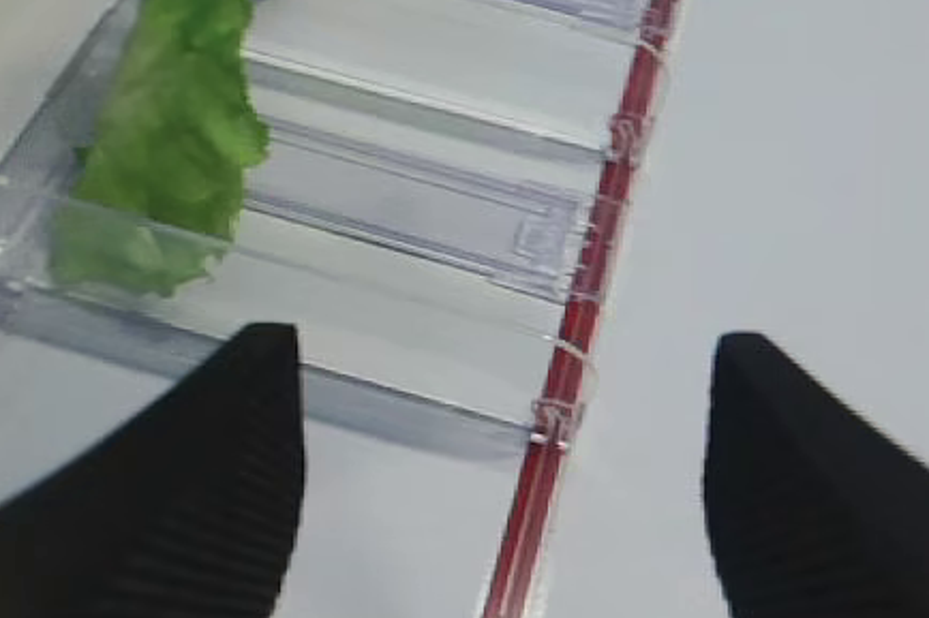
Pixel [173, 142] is 6 centimeters above the tabletop.
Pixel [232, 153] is 7 centimeters above the tabletop.
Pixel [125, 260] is 2 centimeters above the tabletop.
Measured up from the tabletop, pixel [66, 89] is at 0 centimeters.
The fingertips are 17 centimeters off the tabletop.
